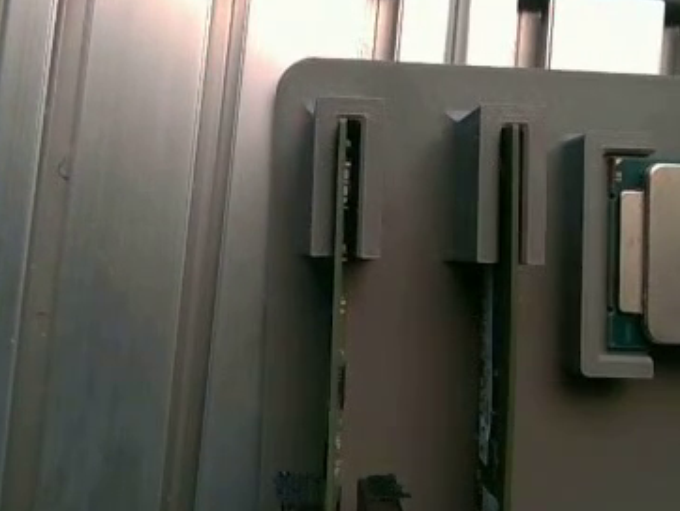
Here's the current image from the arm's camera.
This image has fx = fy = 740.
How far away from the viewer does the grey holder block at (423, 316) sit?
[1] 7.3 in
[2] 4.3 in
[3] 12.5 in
[1]
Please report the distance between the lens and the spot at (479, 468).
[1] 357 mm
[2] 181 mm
[2]
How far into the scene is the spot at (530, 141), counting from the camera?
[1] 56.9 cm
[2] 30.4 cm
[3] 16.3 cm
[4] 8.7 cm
[3]
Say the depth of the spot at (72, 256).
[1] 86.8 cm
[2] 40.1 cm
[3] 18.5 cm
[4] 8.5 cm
[3]
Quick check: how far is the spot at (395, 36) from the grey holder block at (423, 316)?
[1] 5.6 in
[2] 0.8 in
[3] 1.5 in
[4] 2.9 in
[4]
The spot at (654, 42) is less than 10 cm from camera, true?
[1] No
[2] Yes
[1]
